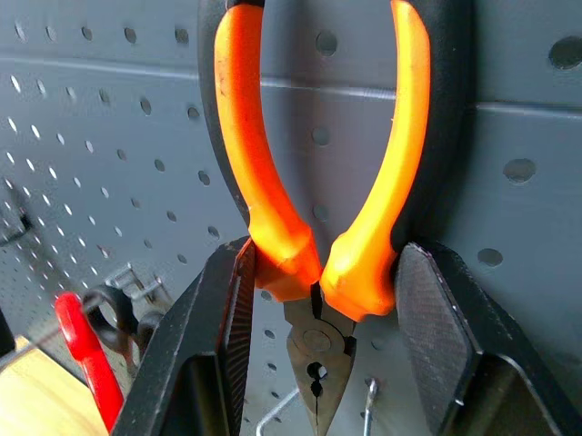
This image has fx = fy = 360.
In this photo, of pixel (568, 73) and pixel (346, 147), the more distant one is pixel (346, 147).
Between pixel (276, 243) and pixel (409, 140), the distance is 0.039 m.
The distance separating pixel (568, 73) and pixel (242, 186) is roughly 0.069 m.
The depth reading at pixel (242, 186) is 0.086 m.
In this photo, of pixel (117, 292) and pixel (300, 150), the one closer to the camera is pixel (300, 150).
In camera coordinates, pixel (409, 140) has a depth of 0.073 m.
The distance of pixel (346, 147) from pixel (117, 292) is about 0.144 m.
